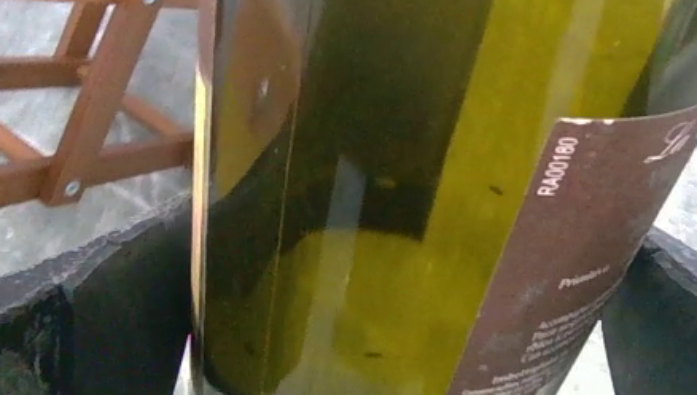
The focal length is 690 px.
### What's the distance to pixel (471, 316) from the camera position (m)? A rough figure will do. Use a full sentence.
Relative to the camera, pixel (471, 316) sits at a depth of 0.09 metres.

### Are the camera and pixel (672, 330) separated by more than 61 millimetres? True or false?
true

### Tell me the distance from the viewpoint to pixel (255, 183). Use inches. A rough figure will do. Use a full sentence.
Measured from the camera, pixel (255, 183) is 4 inches away.

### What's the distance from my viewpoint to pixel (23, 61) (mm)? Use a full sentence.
The camera is separated from pixel (23, 61) by 435 millimetres.

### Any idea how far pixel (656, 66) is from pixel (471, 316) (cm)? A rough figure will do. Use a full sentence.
Taking depth into account, pixel (656, 66) and pixel (471, 316) are 4 centimetres apart.

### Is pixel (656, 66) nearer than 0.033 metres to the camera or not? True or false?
false

